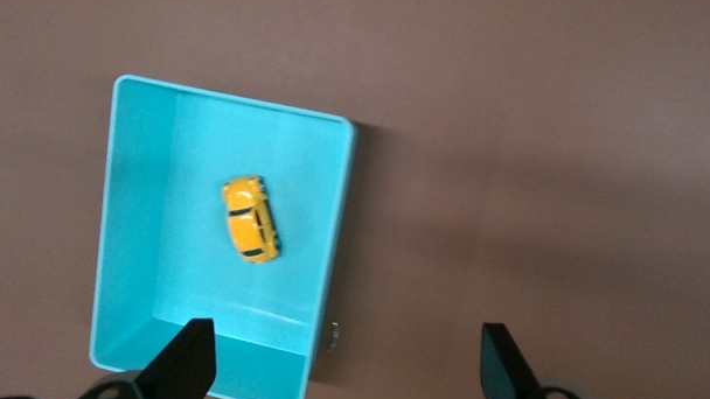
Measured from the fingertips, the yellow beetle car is 380 millimetres away.
